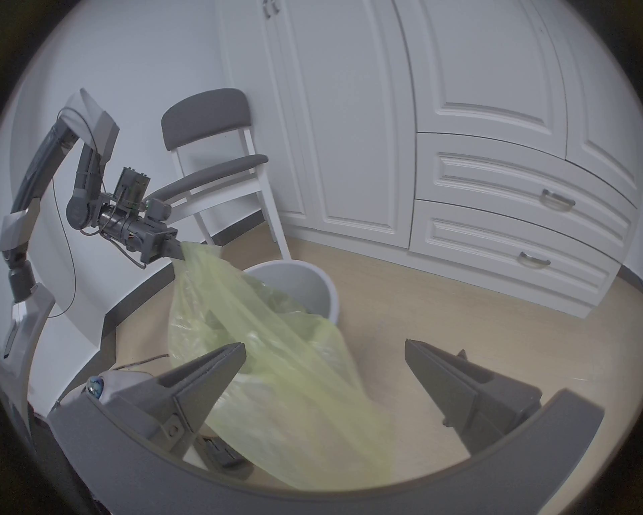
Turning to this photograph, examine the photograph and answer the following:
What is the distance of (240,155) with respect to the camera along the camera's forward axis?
3.048 feet

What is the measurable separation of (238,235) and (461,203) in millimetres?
1164

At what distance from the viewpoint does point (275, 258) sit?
2.643 ft

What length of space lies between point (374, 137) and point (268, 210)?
37.1cm

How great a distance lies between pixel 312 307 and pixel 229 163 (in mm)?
404

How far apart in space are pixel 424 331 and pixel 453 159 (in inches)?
17.61

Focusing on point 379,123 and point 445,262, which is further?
point 445,262

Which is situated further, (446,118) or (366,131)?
(366,131)

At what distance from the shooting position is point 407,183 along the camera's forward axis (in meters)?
0.442

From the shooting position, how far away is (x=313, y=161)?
1.900 ft

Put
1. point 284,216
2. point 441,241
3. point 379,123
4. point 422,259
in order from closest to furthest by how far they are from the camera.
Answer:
point 379,123
point 441,241
point 422,259
point 284,216

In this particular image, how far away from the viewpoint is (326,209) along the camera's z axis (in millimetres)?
682

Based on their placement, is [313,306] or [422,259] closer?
[313,306]

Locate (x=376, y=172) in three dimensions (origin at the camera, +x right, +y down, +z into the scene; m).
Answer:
(0.166, -0.257, 0.480)

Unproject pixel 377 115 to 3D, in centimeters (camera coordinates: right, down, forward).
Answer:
(15.1, -38.6, 37.6)

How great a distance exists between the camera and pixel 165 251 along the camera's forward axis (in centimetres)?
22.6

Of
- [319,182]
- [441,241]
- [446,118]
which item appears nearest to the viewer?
[446,118]

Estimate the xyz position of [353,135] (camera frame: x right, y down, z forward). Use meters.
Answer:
(0.097, -0.366, 0.448)

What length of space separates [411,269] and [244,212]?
40.67 inches

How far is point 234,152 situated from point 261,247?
0.626 metres

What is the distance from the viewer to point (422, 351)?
0.243 ft

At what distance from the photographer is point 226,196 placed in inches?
16.30

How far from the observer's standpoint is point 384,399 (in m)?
0.291
